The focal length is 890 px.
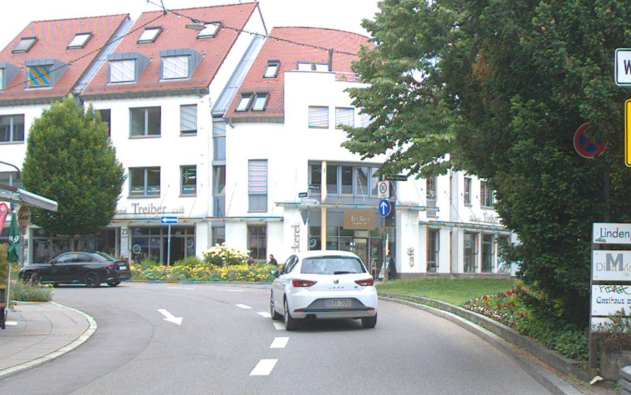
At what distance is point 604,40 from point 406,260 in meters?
40.9

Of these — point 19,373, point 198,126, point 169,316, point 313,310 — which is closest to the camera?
point 19,373

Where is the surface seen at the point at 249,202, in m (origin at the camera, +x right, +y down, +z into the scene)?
(-3.58, 0.29, 48.93)

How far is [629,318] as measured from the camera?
9.05 m

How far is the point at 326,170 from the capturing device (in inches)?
1910

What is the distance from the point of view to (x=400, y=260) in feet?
163

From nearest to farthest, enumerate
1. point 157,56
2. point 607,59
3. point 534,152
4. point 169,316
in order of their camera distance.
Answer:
point 607,59 → point 534,152 → point 169,316 → point 157,56

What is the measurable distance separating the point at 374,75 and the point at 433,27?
1397 centimetres

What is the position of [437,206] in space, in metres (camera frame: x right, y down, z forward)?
(7.18, 0.50, 51.98)

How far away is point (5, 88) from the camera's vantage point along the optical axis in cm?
5573

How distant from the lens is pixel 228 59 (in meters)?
52.1

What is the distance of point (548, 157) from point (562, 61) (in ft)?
3.94

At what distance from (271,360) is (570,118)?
516 cm

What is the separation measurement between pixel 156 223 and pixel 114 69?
383 inches

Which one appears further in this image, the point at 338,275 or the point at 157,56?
the point at 157,56

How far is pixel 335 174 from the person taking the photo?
2132 inches

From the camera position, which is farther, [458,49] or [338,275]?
[338,275]

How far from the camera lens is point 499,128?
11.0 meters

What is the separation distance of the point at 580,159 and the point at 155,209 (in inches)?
1668

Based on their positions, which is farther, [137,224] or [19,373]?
[137,224]

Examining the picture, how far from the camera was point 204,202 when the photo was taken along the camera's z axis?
49760 millimetres

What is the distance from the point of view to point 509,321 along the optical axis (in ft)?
46.8

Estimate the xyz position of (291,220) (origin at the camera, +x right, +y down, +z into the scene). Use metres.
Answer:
(-1.28, 1.17, 48.16)
